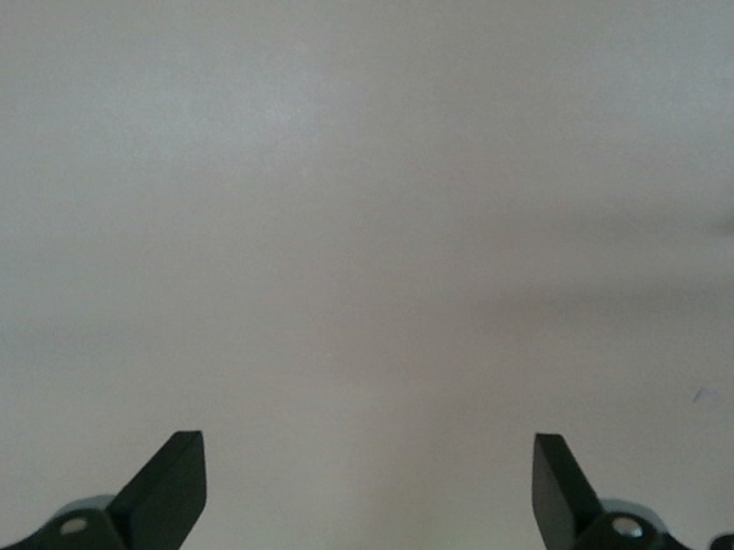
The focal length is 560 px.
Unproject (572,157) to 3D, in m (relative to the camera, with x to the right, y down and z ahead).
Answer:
(0.209, -0.120, 0.550)

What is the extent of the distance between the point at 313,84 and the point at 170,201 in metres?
0.196

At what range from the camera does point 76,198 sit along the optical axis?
0.607 meters

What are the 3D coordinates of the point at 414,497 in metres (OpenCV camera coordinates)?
(0.055, 0.255, 0.644)

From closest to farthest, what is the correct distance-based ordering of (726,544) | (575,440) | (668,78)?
(726,544), (668,78), (575,440)

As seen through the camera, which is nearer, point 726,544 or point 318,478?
point 726,544

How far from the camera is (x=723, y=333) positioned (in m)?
0.572

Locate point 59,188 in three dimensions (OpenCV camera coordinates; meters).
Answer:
(-0.325, -0.092, 0.607)

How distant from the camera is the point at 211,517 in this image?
0.673 m

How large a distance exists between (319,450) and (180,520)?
51.8 cm

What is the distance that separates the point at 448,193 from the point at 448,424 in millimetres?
256

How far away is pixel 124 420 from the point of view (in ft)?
2.155

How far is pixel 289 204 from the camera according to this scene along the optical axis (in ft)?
1.926

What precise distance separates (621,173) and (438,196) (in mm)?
188

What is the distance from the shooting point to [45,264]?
62.6cm

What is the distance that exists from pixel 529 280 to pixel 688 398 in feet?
0.732

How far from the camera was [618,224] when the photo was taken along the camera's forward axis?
55.9 centimetres

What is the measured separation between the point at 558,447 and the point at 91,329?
0.612 m

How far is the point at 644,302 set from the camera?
22.57 inches

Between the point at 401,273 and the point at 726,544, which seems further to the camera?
the point at 401,273

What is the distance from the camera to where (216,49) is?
56.1cm

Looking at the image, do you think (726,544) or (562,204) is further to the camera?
(562,204)

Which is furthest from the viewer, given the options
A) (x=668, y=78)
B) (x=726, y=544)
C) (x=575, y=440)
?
(x=575, y=440)
